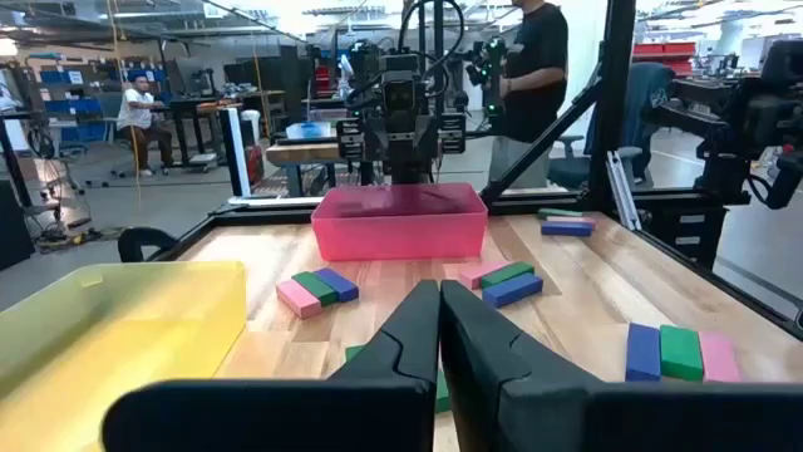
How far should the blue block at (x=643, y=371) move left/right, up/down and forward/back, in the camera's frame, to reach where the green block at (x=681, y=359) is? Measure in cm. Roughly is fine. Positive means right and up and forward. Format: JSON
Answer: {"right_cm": 4, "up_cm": 1, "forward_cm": 1}
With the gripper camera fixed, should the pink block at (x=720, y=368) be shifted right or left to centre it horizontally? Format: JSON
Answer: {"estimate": "left"}
